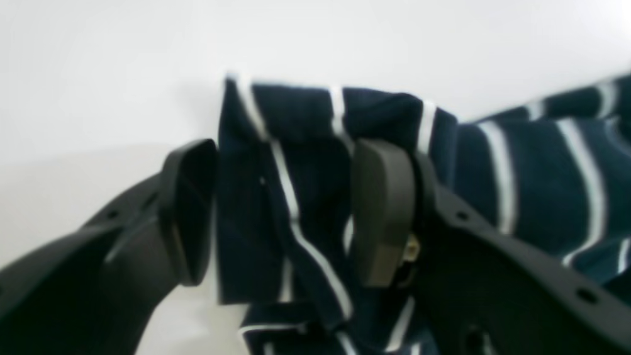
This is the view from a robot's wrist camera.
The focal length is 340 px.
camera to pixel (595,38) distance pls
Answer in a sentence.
The depth is 129mm.
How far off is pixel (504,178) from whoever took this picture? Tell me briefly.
Depth: 120mm.
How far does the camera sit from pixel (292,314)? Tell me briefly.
123mm.
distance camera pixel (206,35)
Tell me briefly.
109mm.
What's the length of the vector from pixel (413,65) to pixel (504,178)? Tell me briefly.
Just about 50mm.
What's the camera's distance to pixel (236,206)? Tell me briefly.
Roughly 111mm.
